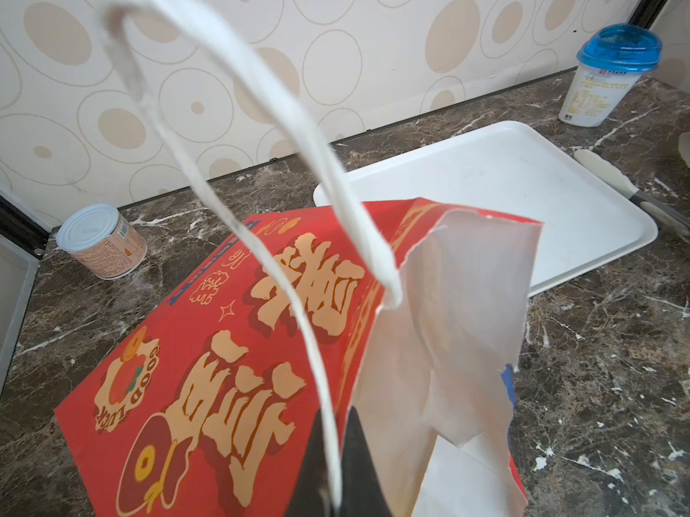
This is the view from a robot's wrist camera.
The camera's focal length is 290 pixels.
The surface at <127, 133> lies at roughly 0.42 m from the camera.
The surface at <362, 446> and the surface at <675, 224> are 0.50 m apart.
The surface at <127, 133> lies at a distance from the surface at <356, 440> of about 0.53 m.
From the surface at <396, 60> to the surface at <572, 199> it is 0.35 m.
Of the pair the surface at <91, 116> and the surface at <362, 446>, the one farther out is the surface at <91, 116>.
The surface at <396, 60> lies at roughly 0.50 m from the camera.
